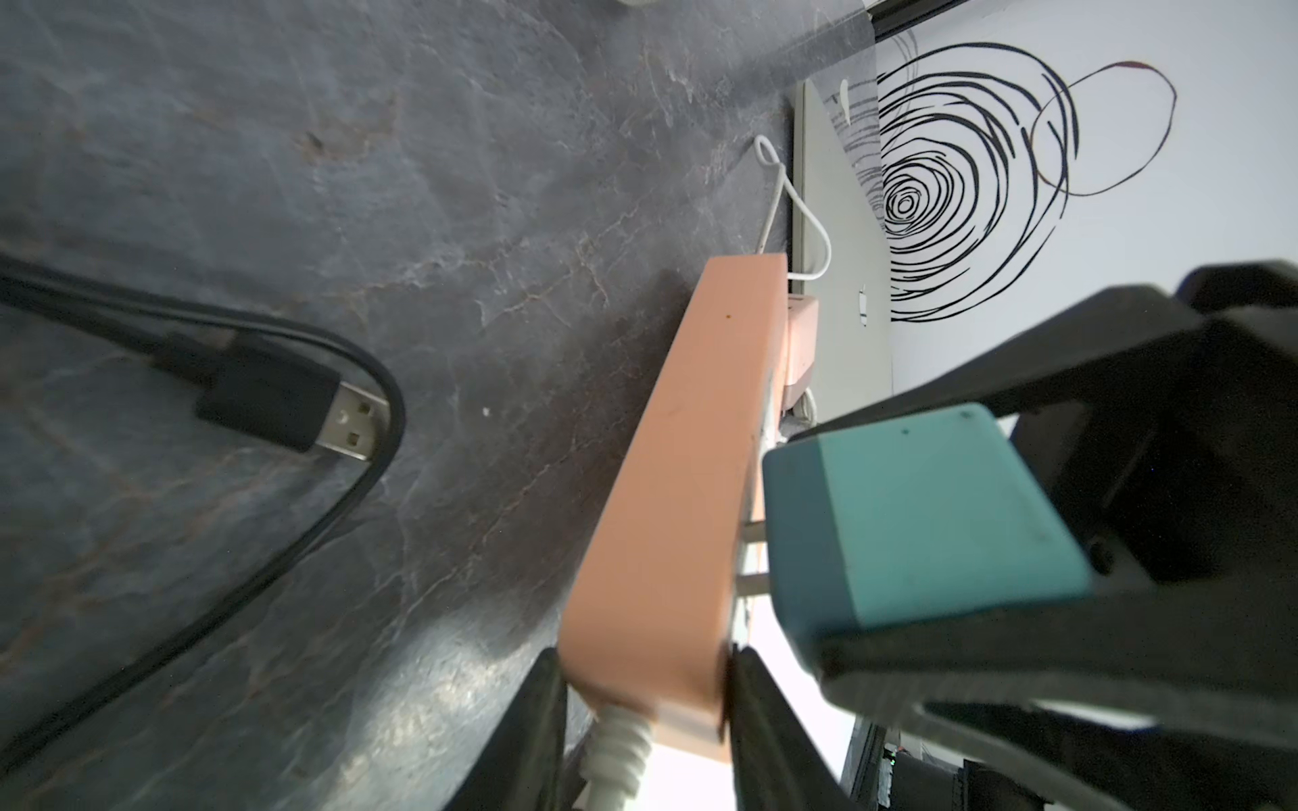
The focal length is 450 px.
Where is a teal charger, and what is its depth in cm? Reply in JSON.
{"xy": [917, 528], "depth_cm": 7.7}
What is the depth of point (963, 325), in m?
0.608
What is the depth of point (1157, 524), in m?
0.103
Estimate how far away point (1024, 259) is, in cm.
56.2
